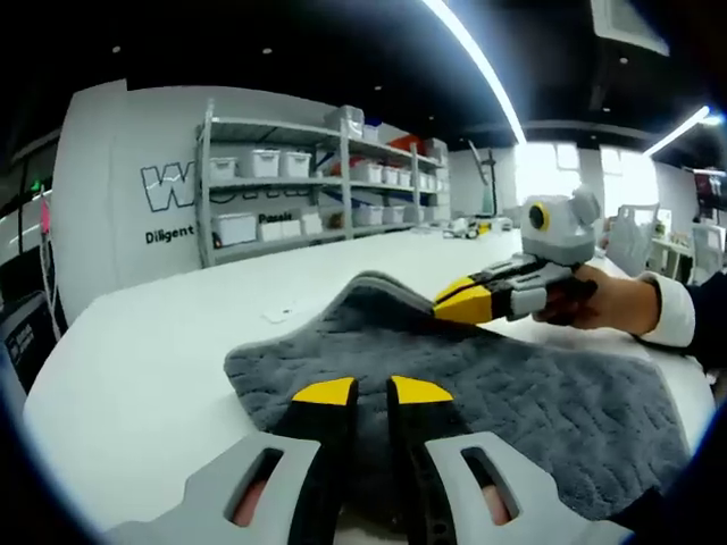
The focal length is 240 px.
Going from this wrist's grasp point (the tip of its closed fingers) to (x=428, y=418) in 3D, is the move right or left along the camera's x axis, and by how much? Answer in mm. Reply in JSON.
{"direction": "right", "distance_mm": 25}

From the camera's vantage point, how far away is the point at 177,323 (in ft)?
0.938

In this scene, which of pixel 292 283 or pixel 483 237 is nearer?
pixel 292 283

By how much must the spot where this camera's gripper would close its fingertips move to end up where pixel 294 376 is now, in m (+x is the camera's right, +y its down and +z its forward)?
(-0.048, 0.023, 0.028)

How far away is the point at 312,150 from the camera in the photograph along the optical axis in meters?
2.788

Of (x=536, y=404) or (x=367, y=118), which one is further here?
(x=367, y=118)

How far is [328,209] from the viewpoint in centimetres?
312.4

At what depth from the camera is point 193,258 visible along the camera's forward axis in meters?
1.941

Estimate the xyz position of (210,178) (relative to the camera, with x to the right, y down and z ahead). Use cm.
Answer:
(-131.2, -77.9, 159.7)

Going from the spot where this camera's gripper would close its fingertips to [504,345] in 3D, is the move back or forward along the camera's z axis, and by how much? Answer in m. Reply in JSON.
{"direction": "forward", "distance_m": 0.034}

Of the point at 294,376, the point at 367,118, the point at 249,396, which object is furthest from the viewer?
the point at 367,118

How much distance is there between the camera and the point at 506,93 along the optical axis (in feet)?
7.226

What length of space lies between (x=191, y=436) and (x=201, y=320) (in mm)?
236

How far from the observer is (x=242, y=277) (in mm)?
550

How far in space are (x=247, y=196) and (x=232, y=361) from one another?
2634 mm

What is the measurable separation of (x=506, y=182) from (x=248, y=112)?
5416mm

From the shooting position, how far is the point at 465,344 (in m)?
0.172

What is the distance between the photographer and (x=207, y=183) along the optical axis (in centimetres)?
144.4

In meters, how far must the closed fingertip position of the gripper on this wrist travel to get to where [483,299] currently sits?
0.107

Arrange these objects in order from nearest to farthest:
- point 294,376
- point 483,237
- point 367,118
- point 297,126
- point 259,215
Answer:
point 294,376, point 483,237, point 297,126, point 259,215, point 367,118

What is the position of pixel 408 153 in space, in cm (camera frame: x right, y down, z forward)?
(63.8, -184.9, 342.5)

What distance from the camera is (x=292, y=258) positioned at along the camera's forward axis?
782mm

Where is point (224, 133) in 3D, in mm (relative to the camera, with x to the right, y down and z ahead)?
(-1328, -1285, 1673)

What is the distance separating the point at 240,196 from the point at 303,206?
845 mm

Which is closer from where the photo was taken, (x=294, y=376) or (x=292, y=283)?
(x=294, y=376)

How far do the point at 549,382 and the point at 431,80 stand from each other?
3683 millimetres

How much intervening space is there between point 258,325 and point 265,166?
1.919 meters
